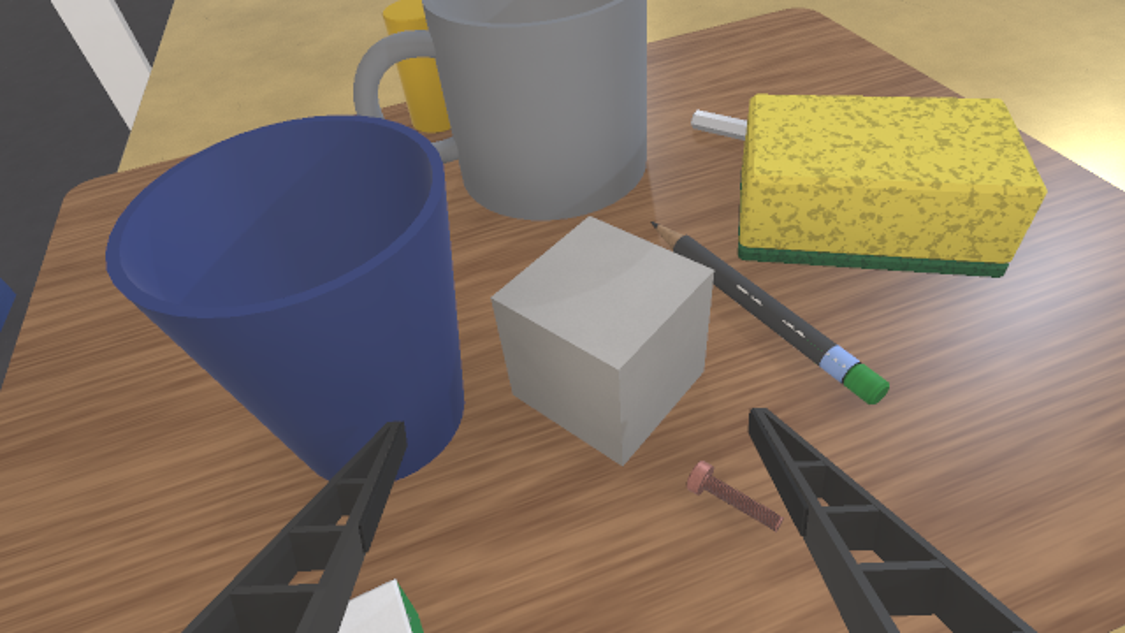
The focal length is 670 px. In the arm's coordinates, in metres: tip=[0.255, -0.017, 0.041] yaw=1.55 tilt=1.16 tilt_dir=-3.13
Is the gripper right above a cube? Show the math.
Cube: at (605, 334)
Spot straight below the gripper: (586, 498)
Offset right in the image ≈ 0.009 m
Offset up in the image ≈ 0.022 m
Image right, in the arm's axes = (cos(yaw), sin(yaw)) = (cos(1.55), sin(1.55)) = (0.021, 1.000)
Image up, in the arm's axes = (-sin(yaw), cos(yaw)) = (-1.000, 0.021)
Move = offset right × image right + offset up × image up = 0.009 × (0.021, 1.000) + 0.022 × (-1.000, 0.021) = (-0.022, 0.009) m
Goal = tip + move = (0.255, -0.017) + (-0.022, 0.009) = (0.233, -0.008) m
Distance to move = √((-0.022)² + 0.009²) = 0.024 m
Lined up (within 0.02 m)? 0.024 ≥ 0.02, so no
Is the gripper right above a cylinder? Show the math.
Cylinder: at (417, 71)
Spot straight below the gripper: (586, 498)
Offset right in the image ≈ -0.071 m
Offset up in the image ≈ 0.218 m
Image right, in the arm's axes = (cos(yaw), sin(yaw)) = (cos(1.55), sin(1.55)) = (0.021, 1.000)
Image up, in the arm's axes = (-sin(yaw), cos(yaw)) = (-1.000, 0.021)
Move = offset right × image right + offset up × image up = -0.071 × (0.021, 1.000) + 0.218 × (-1.000, 0.021) = (-0.219, -0.066) m
Goal = tip + move = (0.255, -0.017) + (-0.219, -0.066) = (0.036, -0.083) m
Distance to move = √((-0.219)² + (-0.066)²) = 0.229 m
Lined up (within 0.02 m)? 0.229 ≥ 0.02, so no
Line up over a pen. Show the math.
Pen: at (783, 320)
Spot straight below the gripper: (586, 498)
Offset right in the image ≈ 0.070 m
Offset up in the image ≈ 0.057 m
Image right, in the arm's axes = (cos(yaw), sin(yaw)) = (cos(1.55), sin(1.55)) = (0.021, 1.000)
Image up, in the arm's axes = (-sin(yaw), cos(yaw)) = (-1.000, 0.021)
Move = offset right × image right + offset up × image up = 0.070 × (0.021, 1.000) + 0.057 × (-1.000, 0.021) = (-0.056, 0.071) m
Goal = tip + move = (0.255, -0.017) + (-0.056, 0.071) = (0.199, 0.054) m
Distance to move = √((-0.056)² + 0.071²) = 0.090 m
Lined up to begin with (within 0.02 m)? 0.090 ≥ 0.02, so no
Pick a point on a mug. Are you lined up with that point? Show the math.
Mug: at (533, 99)
Spot straight below the gripper: (586, 498)
Offset right in the image ≈ -0.010 m
Offset up in the image ≈ 0.135 m
Image right, in the arm's axes = (cos(yaw), sin(yaw)) = (cos(1.55), sin(1.55)) = (0.021, 1.000)
Image up, in the arm's axes = (-sin(yaw), cos(yaw)) = (-1.000, 0.021)
Move = offset right × image right + offset up × image up = -0.010 × (0.021, 1.000) + 0.135 × (-1.000, 0.021) = (-0.135, -0.007) m
Goal = tip + move = (0.255, -0.017) + (-0.135, -0.007) = (0.120, -0.024) m
Distance to move = √((-0.135)² + (-0.007)²) = 0.135 m
Lined up (within 0.02 m)? 0.135 ≥ 0.02, so no
